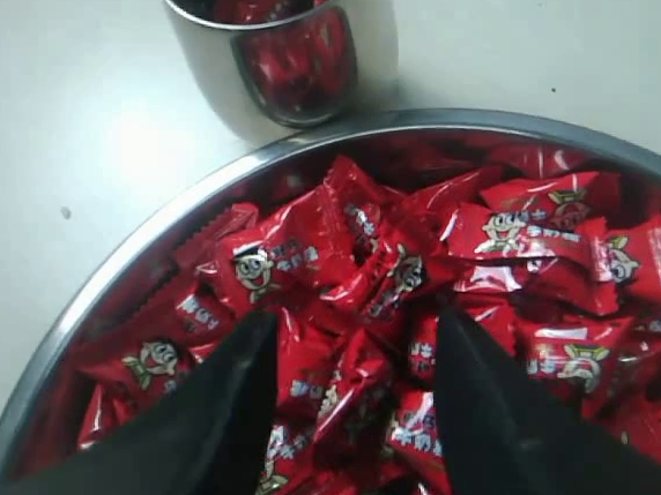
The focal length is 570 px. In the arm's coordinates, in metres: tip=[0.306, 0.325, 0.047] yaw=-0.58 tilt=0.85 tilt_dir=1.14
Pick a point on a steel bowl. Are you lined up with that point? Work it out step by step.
Steel bowl: pixel (42, 418)
Going straight down, the gripper lands at: (372, 372)
Gap right in the image ≈ -0.093 m
Gap up in the image ≈ -0.010 m
Image right, in the arm's axes = (cos(yaw), sin(yaw)) = (cos(-0.58), sin(-0.58)) = (0.836, -0.548)
Image up, in the arm's axes = (-sin(yaw), cos(yaw)) = (0.548, 0.836)
Move = gap right × image right + gap up × image up = -0.093 × (0.836, -0.548) + (-0.010) × (0.548, 0.836) = (-0.083, 0.043) m
Goal = tip + move = (0.306, 0.325) + (-0.083, 0.043) = (0.223, 0.368) m
Distance to move = √((-0.083)² + 0.043²) = 0.093 m
Lined up (within 0.02 m)? 0.093 ≥ 0.02, so no
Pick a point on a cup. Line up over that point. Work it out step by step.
Cup: pixel (309, 66)
Going straight down, the gripper lands at: (372, 372)
Gap right in the image ≈ -0.017 m
Gap up in the image ≈ 0.087 m
Image right, in the arm's axes = (cos(yaw), sin(yaw)) = (cos(-0.58), sin(-0.58)) = (0.836, -0.548)
Image up, in the arm's axes = (-sin(yaw), cos(yaw)) = (0.548, 0.836)
Move = gap right × image right + gap up × image up = -0.017 × (0.836, -0.548) + 0.087 × (0.548, 0.836) = (0.033, 0.082) m
Goal = tip + move = (0.306, 0.325) + (0.033, 0.082) = (0.339, 0.407) m
Distance to move = √(0.033² + 0.082²) = 0.088 m
Lined up before the move (within 0.02 m)? 0.088 ≥ 0.02, so no
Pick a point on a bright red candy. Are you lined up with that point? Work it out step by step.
Bright red candy: pixel (561, 202)
Going straight down, the gripper lands at: (372, 372)
Gap right in the image ≈ 0.054 m
Gap up in the image ≈ 0.050 m
Image right, in the arm's axes = (cos(yaw), sin(yaw)) = (cos(-0.58), sin(-0.58)) = (0.836, -0.548)
Image up, in the arm's axes = (-sin(yaw), cos(yaw)) = (0.548, 0.836)
Move = gap right × image right + gap up × image up = 0.054 × (0.836, -0.548) + 0.050 × (0.548, 0.836) = (0.073, 0.012) m
Goal = tip + move = (0.306, 0.325) + (0.073, 0.012) = (0.379, 0.337) m
Distance to move = √(0.073² + 0.012²) = 0.074 m
Lined up (within 0.02 m)? 0.074 ≥ 0.02, so no
